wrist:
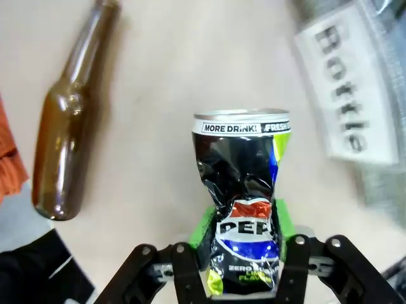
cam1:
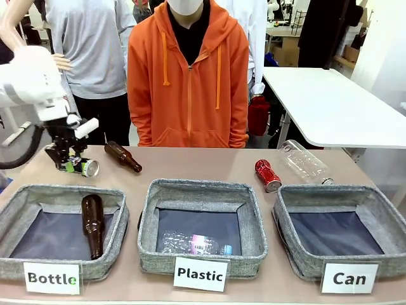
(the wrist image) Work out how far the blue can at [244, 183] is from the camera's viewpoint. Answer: 123 mm
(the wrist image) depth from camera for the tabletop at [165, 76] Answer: 181 mm
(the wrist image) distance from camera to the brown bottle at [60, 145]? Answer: 161 mm
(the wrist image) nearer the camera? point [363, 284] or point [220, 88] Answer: Point [363, 284]
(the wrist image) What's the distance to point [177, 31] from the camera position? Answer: 172 mm
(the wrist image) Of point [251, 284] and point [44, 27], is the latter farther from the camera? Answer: Yes
